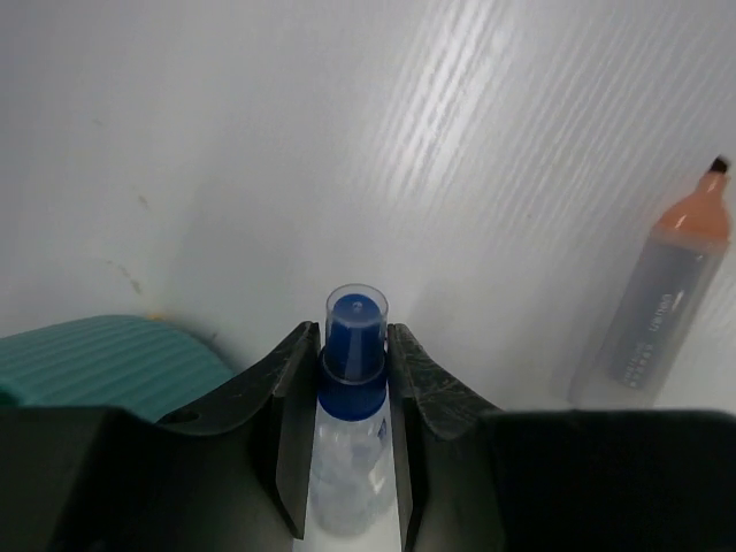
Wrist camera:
Along the viewing direction, how far away is the spot at pixel (354, 125)? Measure in inches. Format: JSON
=> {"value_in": 7.2}
depth from camera for the spot at pixel (428, 521)
Measure in inches. Format: JSON
=> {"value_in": 2.6}
The spot at pixel (91, 367) and the spot at pixel (411, 246): distance? Measure in inches. Format: JSON
=> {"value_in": 4.9}
